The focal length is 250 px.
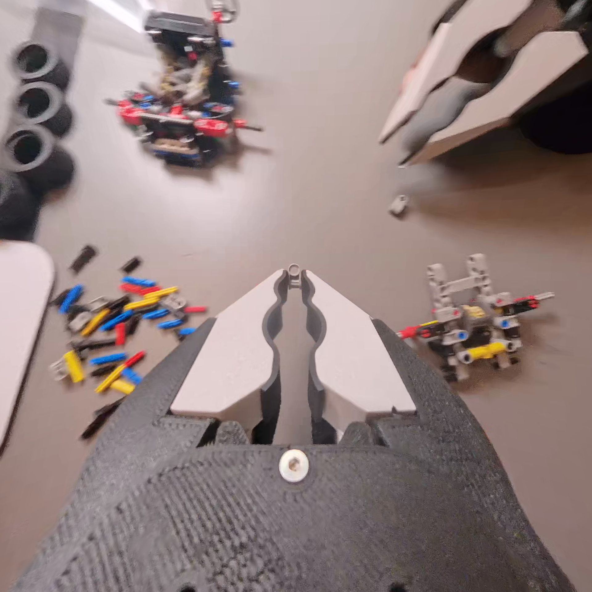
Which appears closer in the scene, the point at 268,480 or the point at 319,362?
the point at 268,480

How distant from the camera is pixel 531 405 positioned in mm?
188

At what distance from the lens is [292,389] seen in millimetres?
187

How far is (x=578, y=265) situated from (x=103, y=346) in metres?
0.387

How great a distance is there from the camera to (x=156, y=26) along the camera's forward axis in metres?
0.182

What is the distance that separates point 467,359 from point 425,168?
16.5 cm

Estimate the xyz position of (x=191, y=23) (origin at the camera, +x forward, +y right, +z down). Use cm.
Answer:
(18.3, -7.7, -20.1)

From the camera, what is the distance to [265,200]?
213mm

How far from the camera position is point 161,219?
208mm

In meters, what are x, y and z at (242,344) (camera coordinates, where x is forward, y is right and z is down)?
(0.084, -0.018, 0.017)

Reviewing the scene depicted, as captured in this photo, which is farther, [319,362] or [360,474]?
[319,362]

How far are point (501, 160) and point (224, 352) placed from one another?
28.9cm

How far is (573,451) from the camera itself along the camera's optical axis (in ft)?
0.597

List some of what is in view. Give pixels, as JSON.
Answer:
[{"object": "small grey connector", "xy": [293, 271]}]

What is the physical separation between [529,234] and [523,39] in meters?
0.135

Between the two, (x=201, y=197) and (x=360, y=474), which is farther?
(x=201, y=197)

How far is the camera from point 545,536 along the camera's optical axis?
17.2 cm

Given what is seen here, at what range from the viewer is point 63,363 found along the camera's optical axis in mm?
182
